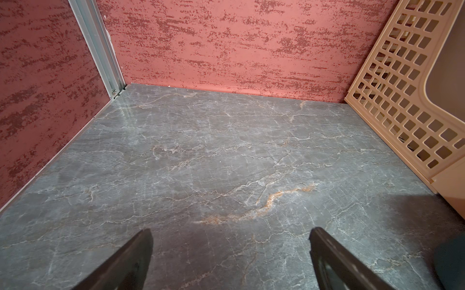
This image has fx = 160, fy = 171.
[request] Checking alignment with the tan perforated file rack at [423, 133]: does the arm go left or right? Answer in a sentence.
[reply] I'm going with right.
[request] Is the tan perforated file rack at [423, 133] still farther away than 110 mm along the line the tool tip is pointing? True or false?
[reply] True.
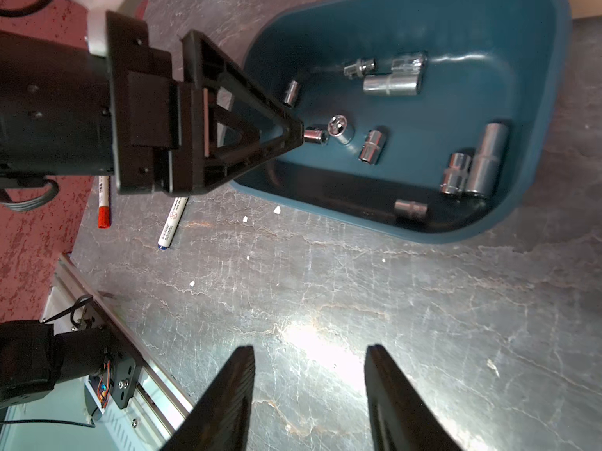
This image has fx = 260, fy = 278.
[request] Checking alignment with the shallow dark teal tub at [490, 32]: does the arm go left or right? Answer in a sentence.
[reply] I'm going with right.
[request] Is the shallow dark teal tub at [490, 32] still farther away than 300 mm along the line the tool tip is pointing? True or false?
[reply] False.
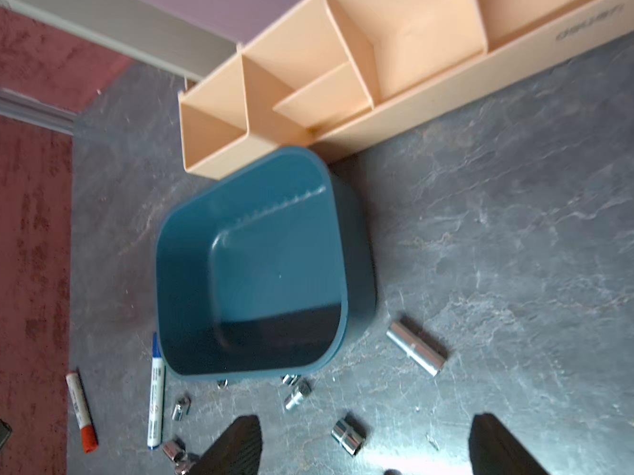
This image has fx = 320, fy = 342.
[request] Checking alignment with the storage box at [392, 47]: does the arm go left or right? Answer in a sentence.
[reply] I'm going with right.
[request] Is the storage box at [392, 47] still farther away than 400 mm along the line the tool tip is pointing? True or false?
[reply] False.
